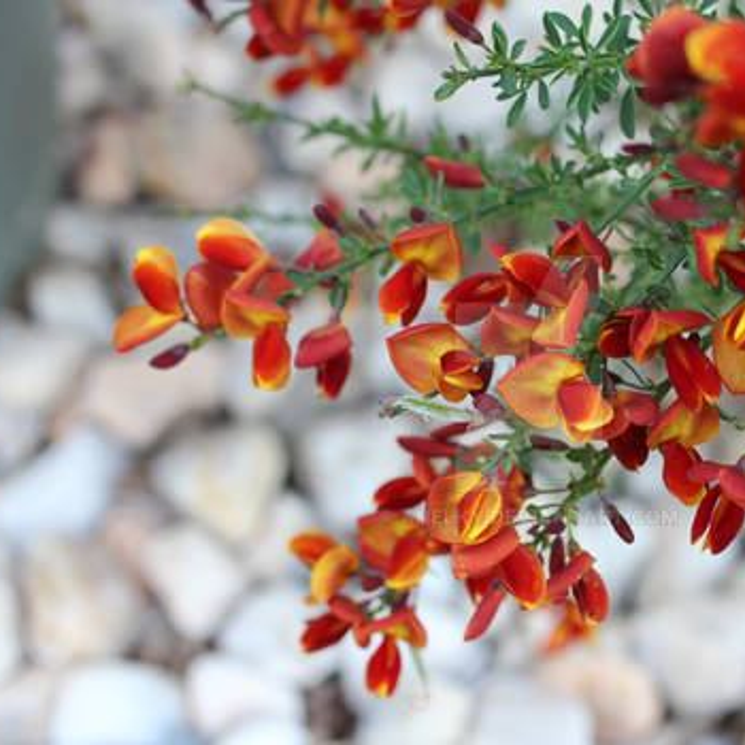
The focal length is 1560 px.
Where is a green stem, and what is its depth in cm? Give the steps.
Location: (305, 124)
Opposite edges: (181, 86), (422, 156)
Span in pixels = √((422 − 181)² + (156 − 86)²) = 251 px
Physical span ≈ 6.2 cm
Distance from the camera = focal length × physical span / span in pixels = 1560 × 6.2 / 251 = 38.5 cm
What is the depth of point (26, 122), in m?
0.552
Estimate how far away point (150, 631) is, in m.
0.560
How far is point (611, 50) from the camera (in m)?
0.308
